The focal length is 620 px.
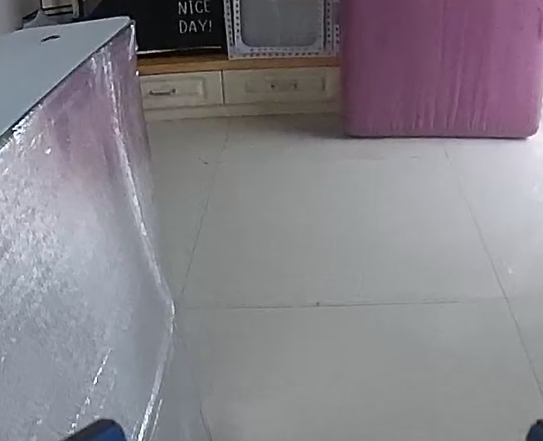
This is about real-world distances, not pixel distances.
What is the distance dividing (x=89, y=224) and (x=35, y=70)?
7.26 inches

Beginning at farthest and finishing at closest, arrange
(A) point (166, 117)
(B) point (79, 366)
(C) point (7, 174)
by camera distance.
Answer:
(A) point (166, 117)
(B) point (79, 366)
(C) point (7, 174)

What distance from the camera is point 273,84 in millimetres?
2375

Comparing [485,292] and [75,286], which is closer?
[75,286]

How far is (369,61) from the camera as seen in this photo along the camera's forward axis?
206.4cm

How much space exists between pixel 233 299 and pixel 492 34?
1289 millimetres

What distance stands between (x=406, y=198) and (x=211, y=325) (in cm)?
78.1

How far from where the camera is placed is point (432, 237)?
168.3 cm

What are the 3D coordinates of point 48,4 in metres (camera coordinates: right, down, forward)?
(-1.075, -1.039, 2.694)

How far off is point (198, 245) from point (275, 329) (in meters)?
0.431

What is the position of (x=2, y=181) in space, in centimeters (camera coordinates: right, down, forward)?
(-21.9, -3.4, 46.7)

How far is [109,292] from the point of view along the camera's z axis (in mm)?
673

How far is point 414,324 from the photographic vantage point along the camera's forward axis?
137.3cm

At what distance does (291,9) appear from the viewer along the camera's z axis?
2.210m

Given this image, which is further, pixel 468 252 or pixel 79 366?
pixel 468 252

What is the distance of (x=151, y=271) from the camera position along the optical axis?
82.7 cm

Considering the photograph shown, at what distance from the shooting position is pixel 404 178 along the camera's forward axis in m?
1.993

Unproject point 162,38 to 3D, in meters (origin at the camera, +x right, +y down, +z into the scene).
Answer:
(-0.441, -0.731, 2.378)

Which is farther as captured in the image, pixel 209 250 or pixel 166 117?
pixel 166 117

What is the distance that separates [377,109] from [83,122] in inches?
64.63

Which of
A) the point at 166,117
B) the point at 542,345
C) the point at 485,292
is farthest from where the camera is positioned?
the point at 166,117

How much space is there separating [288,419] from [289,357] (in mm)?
177

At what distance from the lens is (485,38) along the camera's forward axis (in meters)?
1.988
